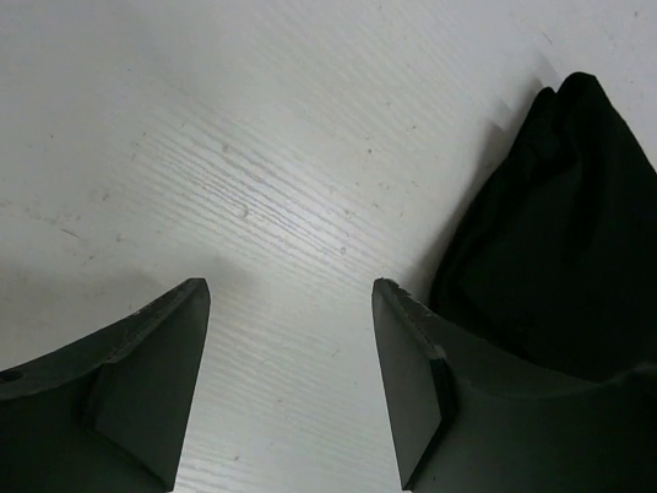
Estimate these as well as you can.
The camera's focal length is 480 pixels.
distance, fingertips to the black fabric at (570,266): 20 cm.
